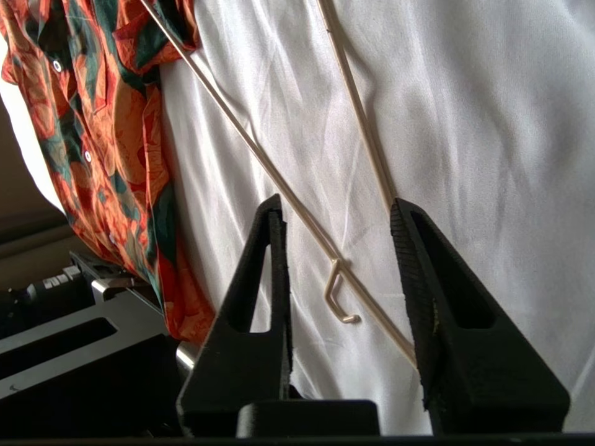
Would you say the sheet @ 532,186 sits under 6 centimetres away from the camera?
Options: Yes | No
No
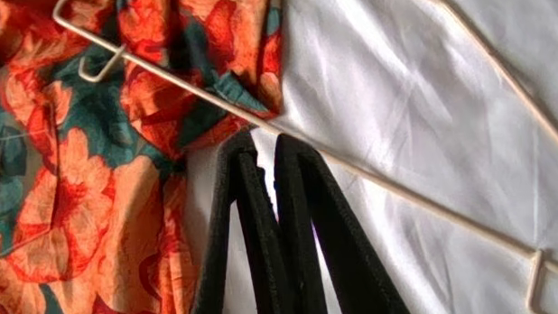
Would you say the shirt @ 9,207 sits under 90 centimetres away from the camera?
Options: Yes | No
Yes
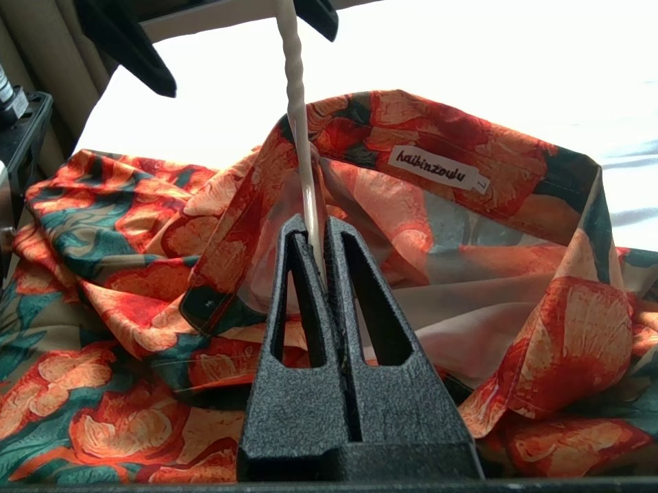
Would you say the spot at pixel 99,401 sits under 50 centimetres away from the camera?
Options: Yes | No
Yes
